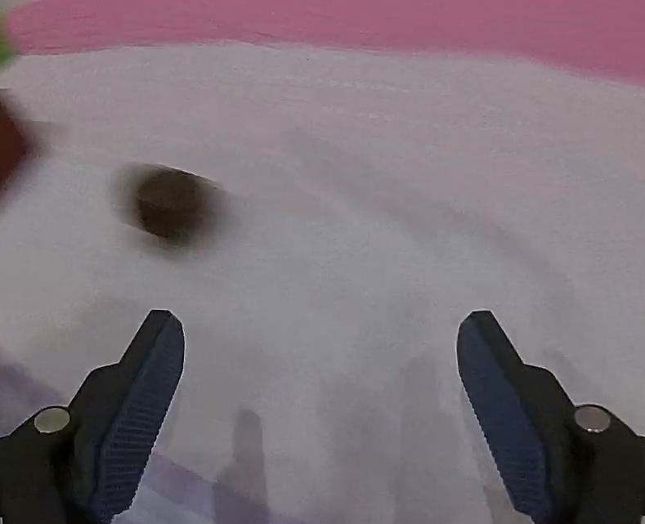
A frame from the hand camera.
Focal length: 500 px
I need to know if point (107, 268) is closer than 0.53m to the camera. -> Yes.
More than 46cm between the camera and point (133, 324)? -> No.
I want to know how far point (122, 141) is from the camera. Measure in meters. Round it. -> 0.28
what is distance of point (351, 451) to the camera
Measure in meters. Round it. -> 0.15
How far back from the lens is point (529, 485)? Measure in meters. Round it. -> 0.07
